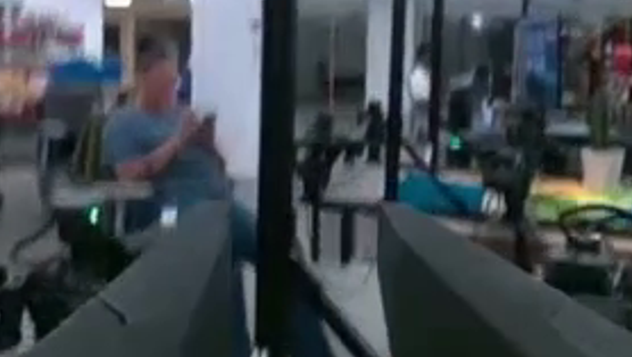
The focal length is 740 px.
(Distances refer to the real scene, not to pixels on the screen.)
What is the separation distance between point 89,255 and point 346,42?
3932 mm

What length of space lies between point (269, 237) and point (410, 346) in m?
0.841

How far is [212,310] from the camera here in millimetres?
86

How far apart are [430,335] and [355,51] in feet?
15.472

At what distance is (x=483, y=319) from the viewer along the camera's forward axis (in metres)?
0.077

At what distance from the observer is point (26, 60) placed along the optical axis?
193.56 inches

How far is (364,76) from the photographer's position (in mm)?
4773

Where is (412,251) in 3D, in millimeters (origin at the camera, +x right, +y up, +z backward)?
(12, -9, -96)

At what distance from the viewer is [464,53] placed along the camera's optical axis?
505.2 cm

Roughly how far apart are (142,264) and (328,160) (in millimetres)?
2342

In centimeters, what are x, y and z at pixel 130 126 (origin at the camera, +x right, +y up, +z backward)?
(-71.3, 20.2, -279.1)

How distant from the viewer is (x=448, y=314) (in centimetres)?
8.6

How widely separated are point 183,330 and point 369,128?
2658mm

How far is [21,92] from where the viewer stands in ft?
15.279

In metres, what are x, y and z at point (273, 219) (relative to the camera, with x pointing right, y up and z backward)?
(-0.054, -0.050, -0.931)

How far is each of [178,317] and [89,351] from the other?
0.010 m

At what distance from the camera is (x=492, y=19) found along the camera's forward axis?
5.024 meters

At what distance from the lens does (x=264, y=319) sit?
95.0 centimetres
